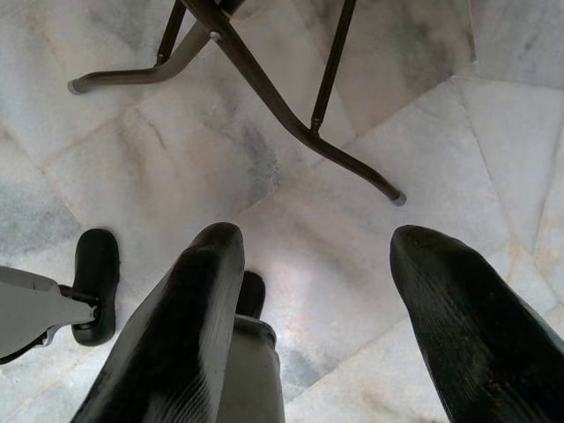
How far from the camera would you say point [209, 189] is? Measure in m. around 0.643 m
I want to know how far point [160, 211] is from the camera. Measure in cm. around 63.6 cm
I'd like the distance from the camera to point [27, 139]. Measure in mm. around 633 mm
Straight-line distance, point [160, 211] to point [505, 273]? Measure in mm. around 650 mm
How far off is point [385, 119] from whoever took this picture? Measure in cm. around 67.2 cm
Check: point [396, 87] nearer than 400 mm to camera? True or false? false
